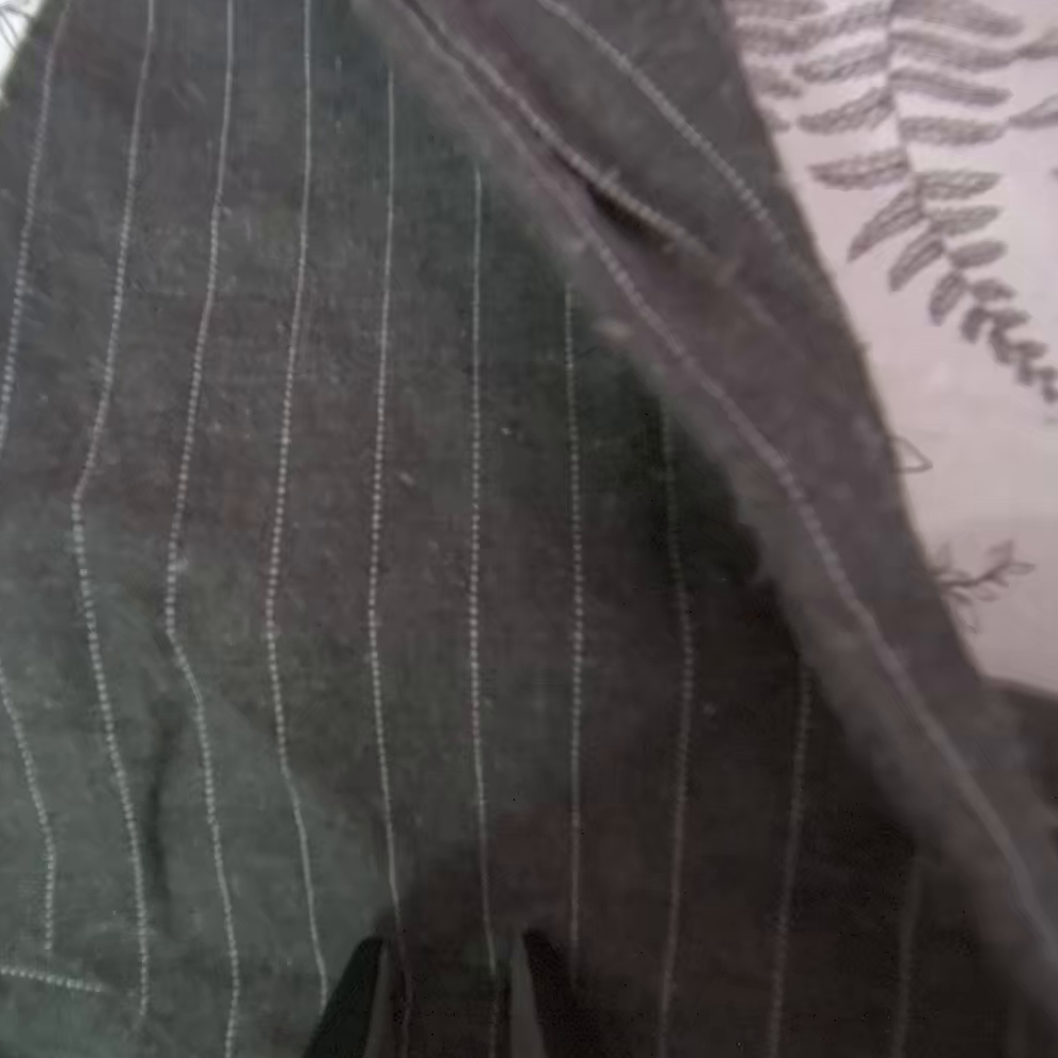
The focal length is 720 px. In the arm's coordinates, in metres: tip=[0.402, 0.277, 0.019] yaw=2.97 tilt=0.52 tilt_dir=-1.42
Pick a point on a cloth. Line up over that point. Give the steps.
Cloth: pixel (373, 579)
Spot straight below the gripper: (442, 983)
Offset right in the picture ~ -0.008 m
Offset up in the picture ~ 0.050 m
Picture right, in the arm's axes = (cos(yaw), sin(yaw)) = (cos(2.97), sin(2.97)) = (-0.985, 0.171)
Picture up, in the arm's axes = (-sin(yaw), cos(yaw)) = (-0.171, -0.985)
Move = offset right * picture right + offset up * picture up = -0.008 * (-0.985, 0.171) + 0.050 * (-0.171, -0.985) = (-0.001, -0.051) m
Goal = tip + move = (0.402, 0.277) + (-0.001, -0.051) = (0.401, 0.226) m
Distance to move = sqrt((-0.001)**2 + (-0.051)**2) = 0.051 m
Already lined up (within 0.02 m)? 0.051 >= 0.02, so no
